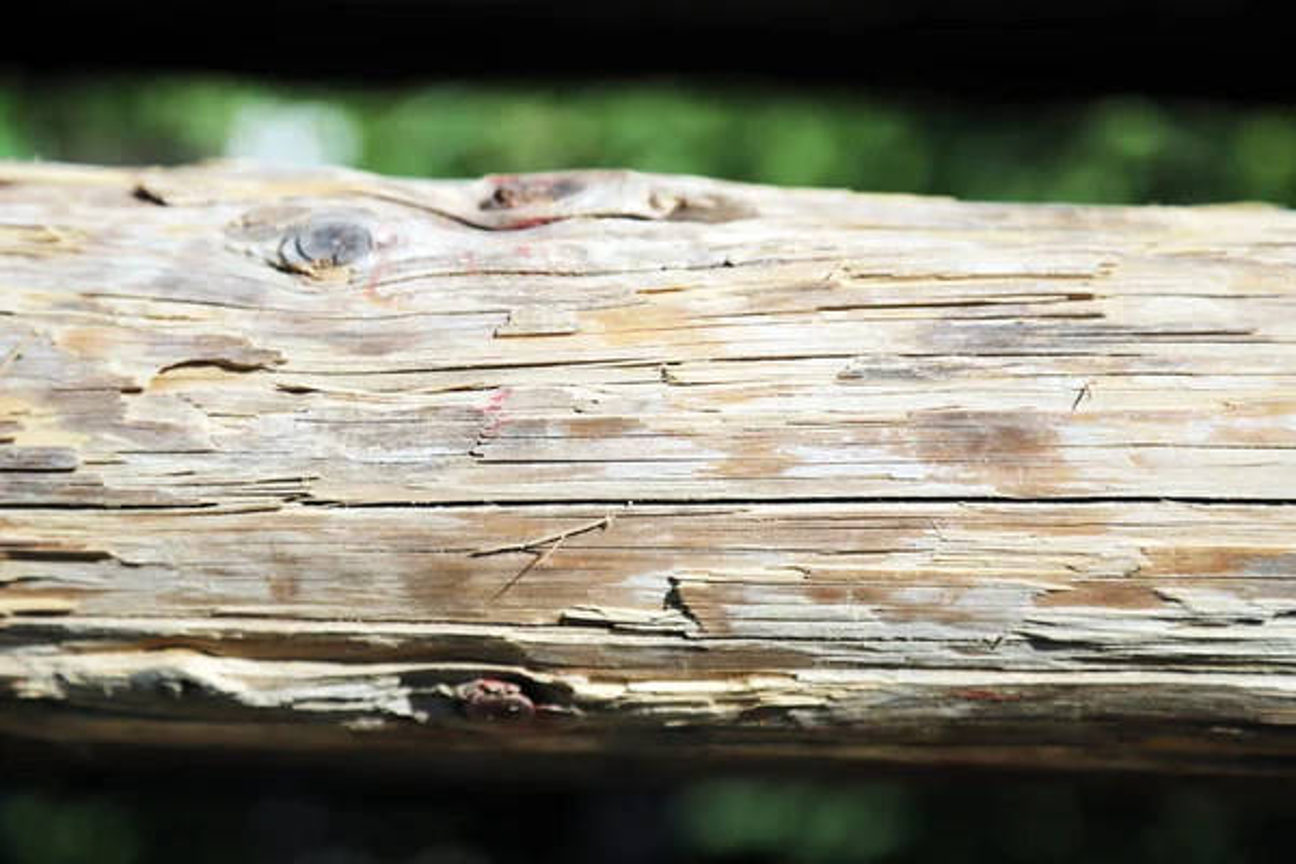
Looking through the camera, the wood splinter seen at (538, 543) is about 343 millimetres away.
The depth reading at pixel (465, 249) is 367 millimetres.
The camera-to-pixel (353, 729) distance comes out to 362 millimetres.
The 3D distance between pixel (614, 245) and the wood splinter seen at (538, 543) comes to 61 millimetres.
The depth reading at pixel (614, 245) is 365 millimetres.
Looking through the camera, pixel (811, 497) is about 341 millimetres away.
